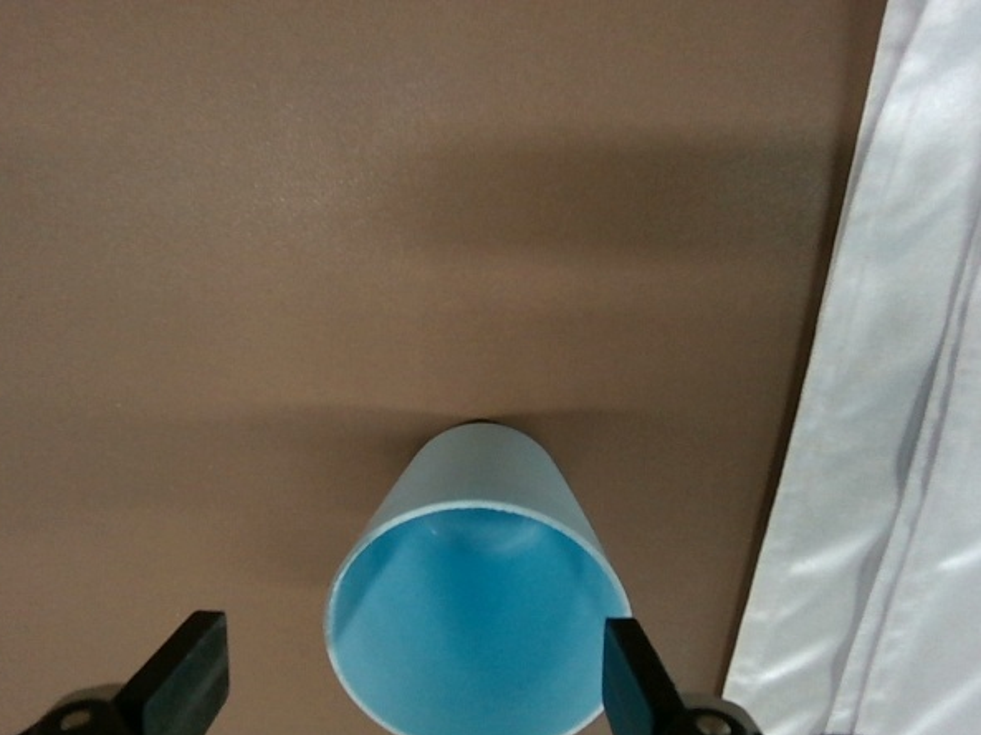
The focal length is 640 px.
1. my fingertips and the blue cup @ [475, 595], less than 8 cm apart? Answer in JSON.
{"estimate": true}
